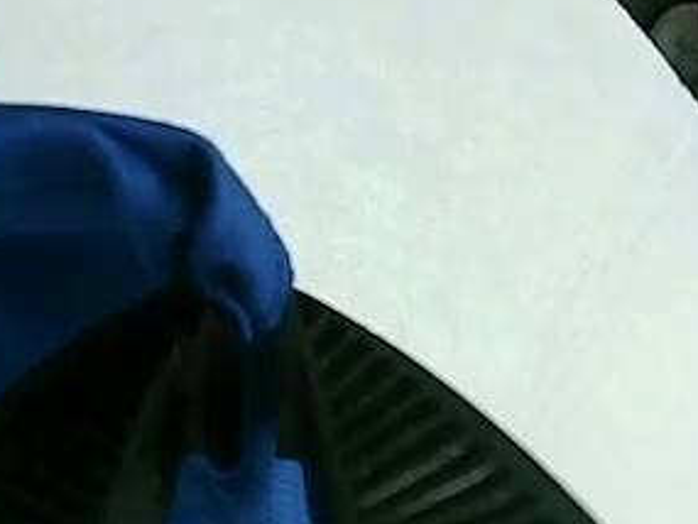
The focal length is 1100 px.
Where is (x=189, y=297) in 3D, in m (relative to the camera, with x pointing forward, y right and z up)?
(0.137, -0.020, -0.004)

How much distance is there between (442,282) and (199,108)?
0.09m

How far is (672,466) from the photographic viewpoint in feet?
1.21

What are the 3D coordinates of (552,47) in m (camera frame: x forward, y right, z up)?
(0.378, 0.070, 0.074)

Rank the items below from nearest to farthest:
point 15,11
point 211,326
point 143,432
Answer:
1. point 143,432
2. point 211,326
3. point 15,11

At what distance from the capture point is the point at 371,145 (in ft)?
1.07

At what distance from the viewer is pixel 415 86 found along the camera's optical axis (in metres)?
0.34

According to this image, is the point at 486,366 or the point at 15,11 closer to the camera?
the point at 15,11

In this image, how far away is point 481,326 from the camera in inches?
13.24

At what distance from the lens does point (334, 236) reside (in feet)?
1.03

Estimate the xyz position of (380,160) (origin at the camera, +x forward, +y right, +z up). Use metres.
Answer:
(0.328, 0.010, 0.030)

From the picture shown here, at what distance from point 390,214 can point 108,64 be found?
9.4 centimetres

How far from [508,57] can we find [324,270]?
0.11m

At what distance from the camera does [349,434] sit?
0.364 feet

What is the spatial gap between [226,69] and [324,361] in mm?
194

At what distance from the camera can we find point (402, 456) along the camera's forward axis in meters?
0.11

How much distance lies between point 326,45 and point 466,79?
0.05 metres

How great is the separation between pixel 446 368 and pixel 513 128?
0.09 metres

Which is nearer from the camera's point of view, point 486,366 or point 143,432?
point 143,432

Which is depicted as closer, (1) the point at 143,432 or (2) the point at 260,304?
(1) the point at 143,432

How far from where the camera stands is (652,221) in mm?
388

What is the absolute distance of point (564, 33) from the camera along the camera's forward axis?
1.259ft

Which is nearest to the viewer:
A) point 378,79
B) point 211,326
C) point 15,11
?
point 211,326
